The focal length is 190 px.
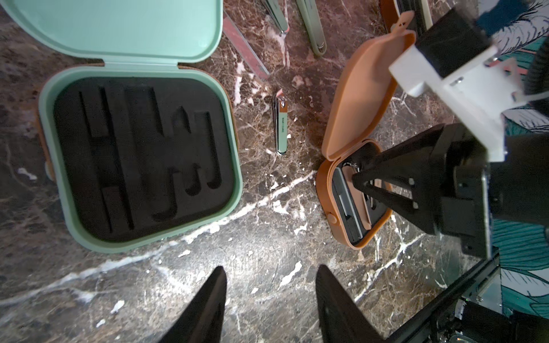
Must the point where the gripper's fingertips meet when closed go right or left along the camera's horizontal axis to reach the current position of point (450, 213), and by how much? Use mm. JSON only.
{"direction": "right", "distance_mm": 128}

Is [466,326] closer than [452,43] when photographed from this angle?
No

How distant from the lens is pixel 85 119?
117 mm

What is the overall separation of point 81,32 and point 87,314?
16.2cm

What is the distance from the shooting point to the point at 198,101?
0.488 ft

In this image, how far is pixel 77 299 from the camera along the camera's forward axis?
0.122 m

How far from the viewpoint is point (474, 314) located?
358 mm

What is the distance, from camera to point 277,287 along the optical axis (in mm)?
194

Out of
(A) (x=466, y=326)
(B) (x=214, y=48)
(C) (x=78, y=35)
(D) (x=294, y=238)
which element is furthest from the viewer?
(A) (x=466, y=326)

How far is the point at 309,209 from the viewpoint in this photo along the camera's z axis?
0.707 ft

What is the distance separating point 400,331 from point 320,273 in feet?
1.106

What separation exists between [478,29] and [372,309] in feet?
1.000

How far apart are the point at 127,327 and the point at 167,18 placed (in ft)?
0.646

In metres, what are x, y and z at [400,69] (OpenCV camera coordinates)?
(0.095, -0.066, 0.140)

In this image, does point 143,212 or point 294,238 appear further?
point 294,238

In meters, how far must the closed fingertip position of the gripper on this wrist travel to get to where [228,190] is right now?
0.078

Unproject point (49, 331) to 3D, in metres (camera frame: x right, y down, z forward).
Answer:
(-0.133, 0.094, 0.116)

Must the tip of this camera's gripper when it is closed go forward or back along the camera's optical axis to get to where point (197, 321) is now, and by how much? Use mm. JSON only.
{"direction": "back", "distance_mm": 33}

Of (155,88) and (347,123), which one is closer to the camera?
(155,88)

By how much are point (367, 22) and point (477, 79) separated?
8.40 inches

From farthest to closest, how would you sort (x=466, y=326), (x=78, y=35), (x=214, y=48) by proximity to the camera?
(x=466, y=326), (x=214, y=48), (x=78, y=35)

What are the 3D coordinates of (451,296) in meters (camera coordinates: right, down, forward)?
(0.355, 0.238, 0.375)

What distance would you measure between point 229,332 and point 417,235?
1.087ft

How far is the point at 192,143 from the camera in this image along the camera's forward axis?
0.150 m

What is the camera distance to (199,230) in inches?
6.26

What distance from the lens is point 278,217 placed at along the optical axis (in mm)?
196

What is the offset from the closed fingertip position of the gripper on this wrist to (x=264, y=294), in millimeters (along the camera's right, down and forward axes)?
(-5, 66, 92)
